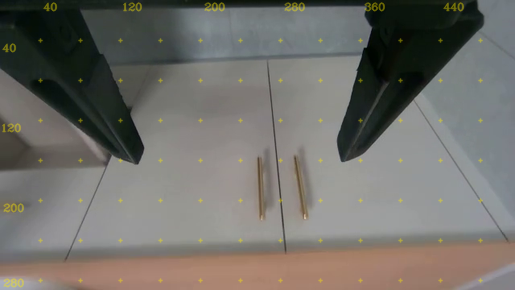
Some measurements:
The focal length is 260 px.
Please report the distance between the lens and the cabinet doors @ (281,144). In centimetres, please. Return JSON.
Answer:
{"value_cm": 61.3}
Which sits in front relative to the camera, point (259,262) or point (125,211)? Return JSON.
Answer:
{"value": "point (259,262)"}
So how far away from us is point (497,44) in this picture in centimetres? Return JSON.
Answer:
{"value_cm": 47.8}
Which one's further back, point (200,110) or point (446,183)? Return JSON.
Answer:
{"value": "point (200,110)"}
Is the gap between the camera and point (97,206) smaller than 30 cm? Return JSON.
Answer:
{"value": false}
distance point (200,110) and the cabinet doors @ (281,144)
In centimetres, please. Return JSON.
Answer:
{"value_cm": 25.5}
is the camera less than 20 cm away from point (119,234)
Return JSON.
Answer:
{"value": false}
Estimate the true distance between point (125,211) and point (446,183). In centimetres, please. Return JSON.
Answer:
{"value_cm": 63.3}
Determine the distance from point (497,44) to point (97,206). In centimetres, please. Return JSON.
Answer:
{"value_cm": 83.2}
